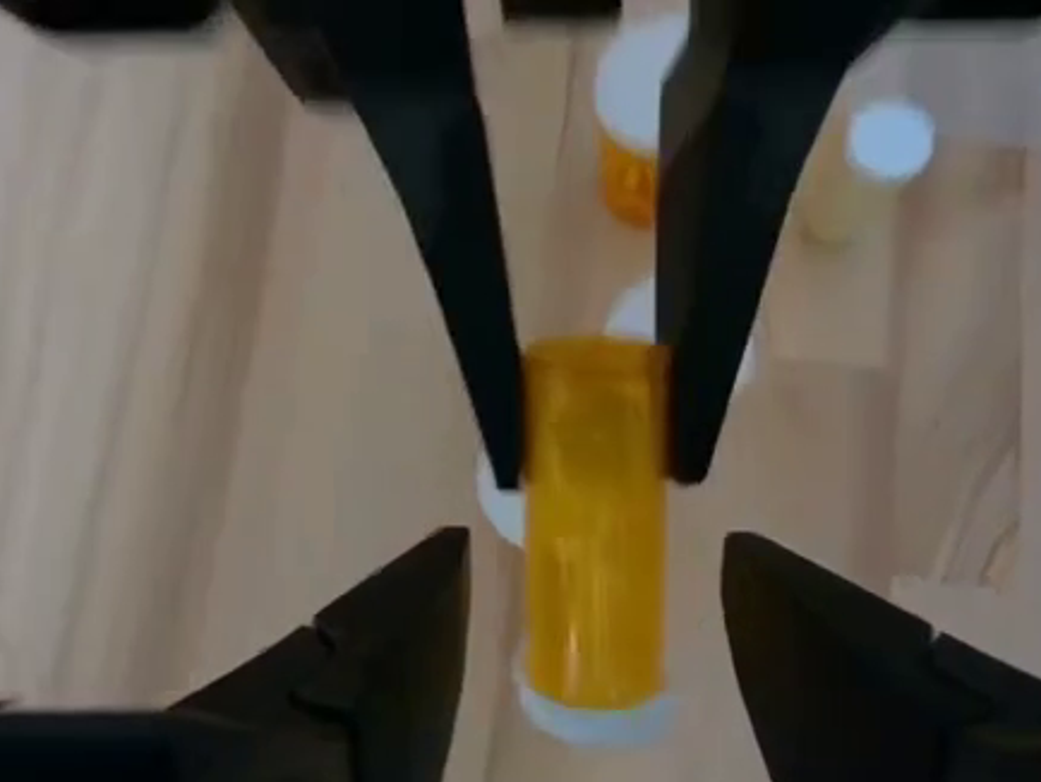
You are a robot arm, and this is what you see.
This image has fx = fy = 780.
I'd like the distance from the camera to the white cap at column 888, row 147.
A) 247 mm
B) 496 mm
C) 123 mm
A) 247 mm
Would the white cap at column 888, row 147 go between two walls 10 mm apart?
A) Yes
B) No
B) No
